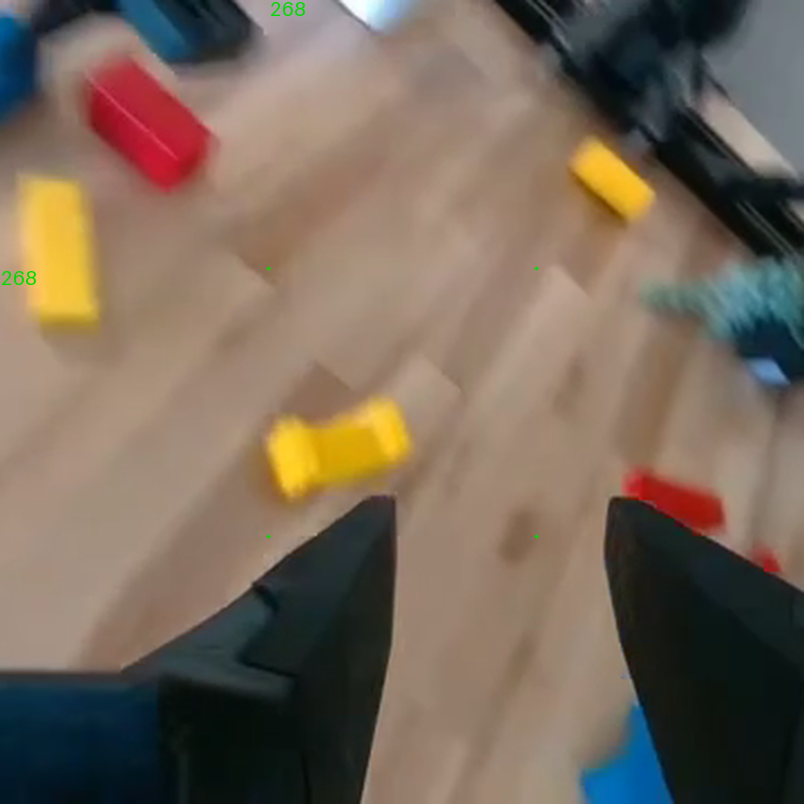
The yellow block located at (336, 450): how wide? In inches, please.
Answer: 1.4 in
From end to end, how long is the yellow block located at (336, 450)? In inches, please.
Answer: 2.8 in
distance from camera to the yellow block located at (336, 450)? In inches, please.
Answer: 14.2 in
